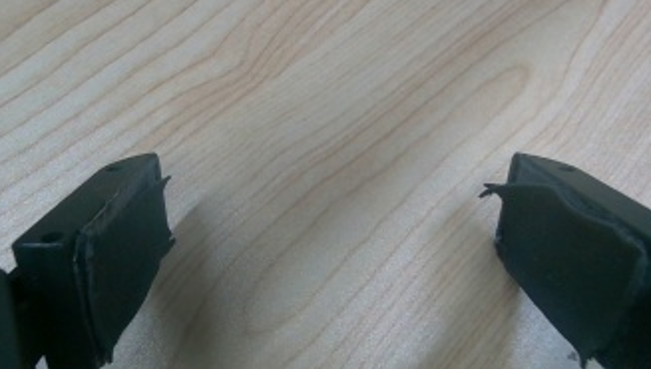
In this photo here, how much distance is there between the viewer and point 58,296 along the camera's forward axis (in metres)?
0.061

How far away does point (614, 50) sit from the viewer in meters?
0.133

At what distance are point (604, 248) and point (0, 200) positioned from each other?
12.7 centimetres

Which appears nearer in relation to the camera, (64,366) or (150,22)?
(64,366)

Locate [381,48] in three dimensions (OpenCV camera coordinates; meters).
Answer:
(0.016, -0.040, 0.128)

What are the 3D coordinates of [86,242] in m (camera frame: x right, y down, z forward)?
(-0.035, 0.008, 0.061)

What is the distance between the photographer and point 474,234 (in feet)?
0.347

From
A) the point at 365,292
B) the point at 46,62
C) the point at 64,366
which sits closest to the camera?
the point at 64,366

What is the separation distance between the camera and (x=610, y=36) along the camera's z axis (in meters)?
0.135

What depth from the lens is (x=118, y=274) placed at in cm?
6.9

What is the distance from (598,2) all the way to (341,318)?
0.419 ft

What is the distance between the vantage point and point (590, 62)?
0.130 meters

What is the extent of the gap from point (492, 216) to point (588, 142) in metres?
0.036

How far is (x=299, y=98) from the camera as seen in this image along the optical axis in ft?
0.391

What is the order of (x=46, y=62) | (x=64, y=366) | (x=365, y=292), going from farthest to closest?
1. (x=46, y=62)
2. (x=365, y=292)
3. (x=64, y=366)

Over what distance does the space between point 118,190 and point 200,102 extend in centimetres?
5.0

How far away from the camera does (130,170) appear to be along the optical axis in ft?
0.263

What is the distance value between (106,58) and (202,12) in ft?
0.103

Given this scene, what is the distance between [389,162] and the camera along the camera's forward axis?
0.370ft

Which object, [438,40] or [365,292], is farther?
[438,40]

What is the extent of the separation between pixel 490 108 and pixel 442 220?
37 millimetres

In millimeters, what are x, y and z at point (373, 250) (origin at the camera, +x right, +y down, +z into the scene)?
(11, 16, 103)
